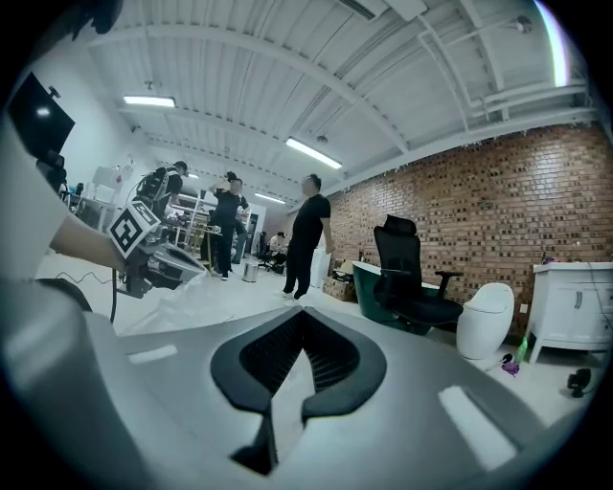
The distance separating the surface at (273, 248) and the surface at (283, 246) is roughly 0.32 metres.
The surface at (283, 246) sits 4.42 metres from the camera.
The segment joining the surface at (269, 112) and the surface at (325, 265) has a length of 3.18 metres.
